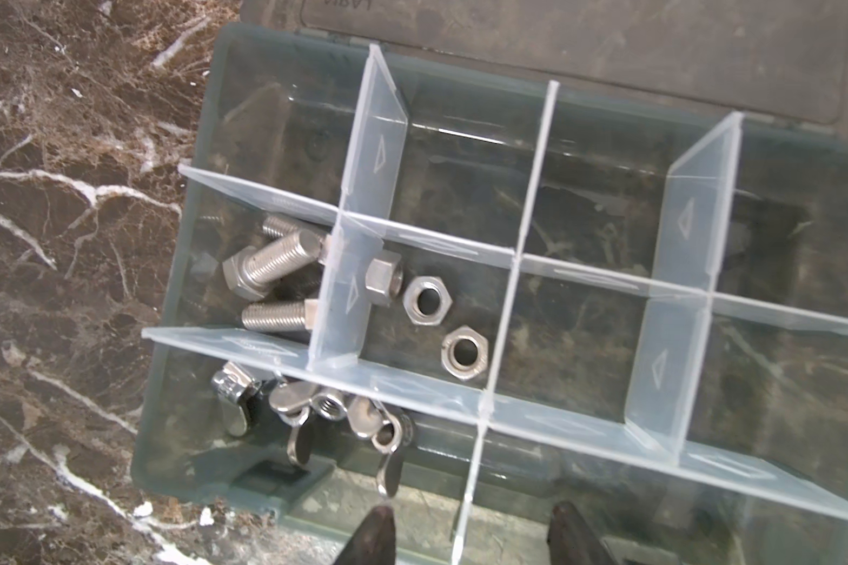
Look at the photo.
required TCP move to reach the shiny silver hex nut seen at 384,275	Left by 0.04 metres, up by 0.03 metres and forward by 0.10 metres.
